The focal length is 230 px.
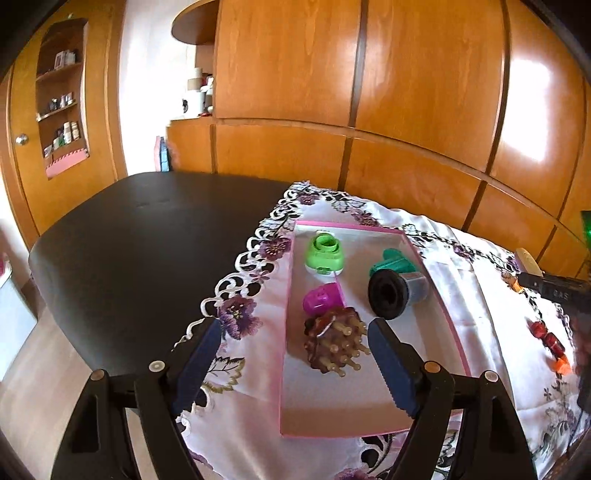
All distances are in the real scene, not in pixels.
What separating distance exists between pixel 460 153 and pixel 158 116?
1.56m

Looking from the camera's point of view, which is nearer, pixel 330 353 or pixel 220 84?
pixel 330 353

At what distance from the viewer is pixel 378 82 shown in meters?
0.38

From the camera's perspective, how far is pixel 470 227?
50.1cm

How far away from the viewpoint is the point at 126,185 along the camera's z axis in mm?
560

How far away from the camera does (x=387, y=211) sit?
0.48 meters

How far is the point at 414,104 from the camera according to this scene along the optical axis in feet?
1.24

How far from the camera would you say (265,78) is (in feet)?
1.42

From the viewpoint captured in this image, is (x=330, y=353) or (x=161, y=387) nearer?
(x=161, y=387)

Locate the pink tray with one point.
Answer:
(373,432)

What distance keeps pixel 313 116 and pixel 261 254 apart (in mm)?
380

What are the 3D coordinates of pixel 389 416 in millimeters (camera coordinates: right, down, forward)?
(87, 145, 157)

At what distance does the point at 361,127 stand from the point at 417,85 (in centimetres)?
18.6

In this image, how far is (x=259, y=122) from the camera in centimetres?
52.0

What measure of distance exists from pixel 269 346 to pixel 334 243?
153 millimetres

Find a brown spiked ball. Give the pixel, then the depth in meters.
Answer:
(334, 343), 0.172 meters

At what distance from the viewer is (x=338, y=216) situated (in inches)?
16.85

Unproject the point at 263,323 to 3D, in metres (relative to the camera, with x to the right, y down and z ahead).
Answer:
(-0.032, 0.071, 0.238)

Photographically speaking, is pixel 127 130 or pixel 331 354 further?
pixel 127 130
